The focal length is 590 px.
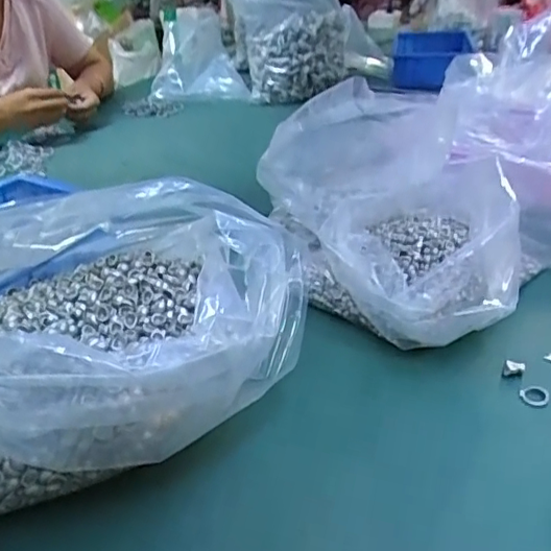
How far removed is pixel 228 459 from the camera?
0.43 meters

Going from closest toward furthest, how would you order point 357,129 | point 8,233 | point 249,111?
point 8,233
point 357,129
point 249,111

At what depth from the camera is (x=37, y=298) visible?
1.595 feet

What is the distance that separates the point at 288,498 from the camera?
16.32 inches

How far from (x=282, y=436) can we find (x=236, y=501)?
0.217 feet

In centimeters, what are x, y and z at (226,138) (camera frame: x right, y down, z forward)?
(-10.0, -28.2, 122.1)

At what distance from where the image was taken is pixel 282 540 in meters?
0.39

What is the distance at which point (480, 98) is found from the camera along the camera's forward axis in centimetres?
72.9

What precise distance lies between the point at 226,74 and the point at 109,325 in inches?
40.49

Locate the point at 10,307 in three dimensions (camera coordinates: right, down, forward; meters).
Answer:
(-0.210, 0.025, 0.472)

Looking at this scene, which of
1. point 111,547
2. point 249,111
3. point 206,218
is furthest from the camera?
point 249,111

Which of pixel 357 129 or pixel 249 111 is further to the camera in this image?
pixel 249 111

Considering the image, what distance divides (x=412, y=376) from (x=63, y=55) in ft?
3.76

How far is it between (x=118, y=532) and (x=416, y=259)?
0.33m

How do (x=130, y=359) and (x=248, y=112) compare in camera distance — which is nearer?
(x=130, y=359)

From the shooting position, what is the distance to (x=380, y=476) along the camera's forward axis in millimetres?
433

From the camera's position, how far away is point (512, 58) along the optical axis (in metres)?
0.81

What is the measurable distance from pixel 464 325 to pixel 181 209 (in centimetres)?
25.3

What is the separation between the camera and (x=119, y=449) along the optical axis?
1.292 feet

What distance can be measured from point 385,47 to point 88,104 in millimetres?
624

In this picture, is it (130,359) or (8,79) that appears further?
(8,79)

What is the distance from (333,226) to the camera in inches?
22.77

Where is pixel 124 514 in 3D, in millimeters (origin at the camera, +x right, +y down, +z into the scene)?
(-99, 157, 387)
